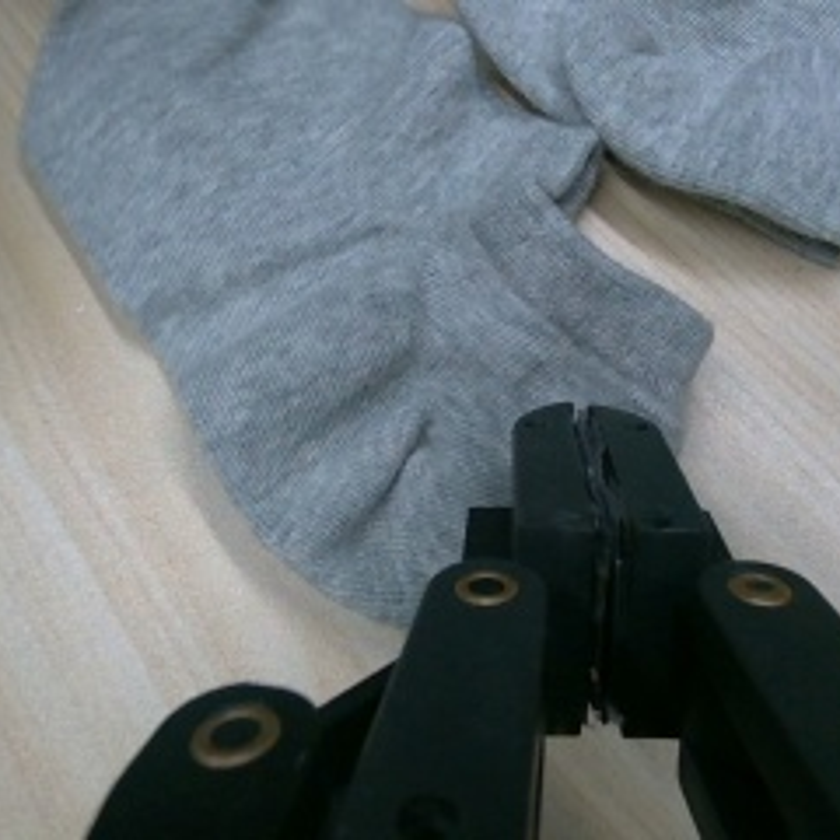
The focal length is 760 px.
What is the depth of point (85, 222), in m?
0.134
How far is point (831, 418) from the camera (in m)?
0.120
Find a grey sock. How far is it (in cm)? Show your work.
Position in the image: (309, 197)
Opposite edges: (162, 356), (538, 120)
Size in the image = √((538 − 162)² + (356 − 120)²) = 444 px
True size ≈ 7.8 cm
Depth = focal length × true size ÷ size in the image = 760 × 7.8 ÷ 444 = 13.4 cm
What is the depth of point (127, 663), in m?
0.110
